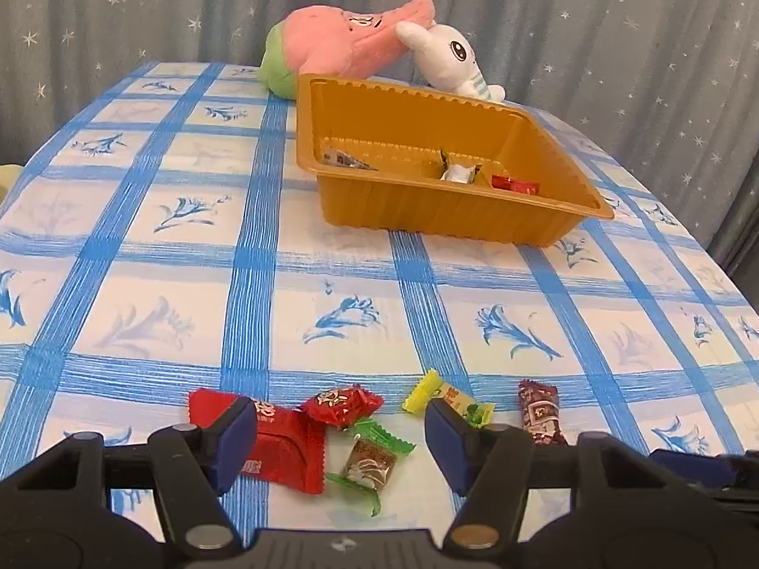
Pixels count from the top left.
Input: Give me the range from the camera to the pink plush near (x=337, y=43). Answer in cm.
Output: 49.1cm
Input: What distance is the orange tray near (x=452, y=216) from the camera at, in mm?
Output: 347mm
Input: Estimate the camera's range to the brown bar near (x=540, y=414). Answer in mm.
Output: 229mm
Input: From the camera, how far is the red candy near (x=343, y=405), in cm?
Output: 20.9cm
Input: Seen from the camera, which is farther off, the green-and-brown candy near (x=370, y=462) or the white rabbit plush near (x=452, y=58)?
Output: the white rabbit plush
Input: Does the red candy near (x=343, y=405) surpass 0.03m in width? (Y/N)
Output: N
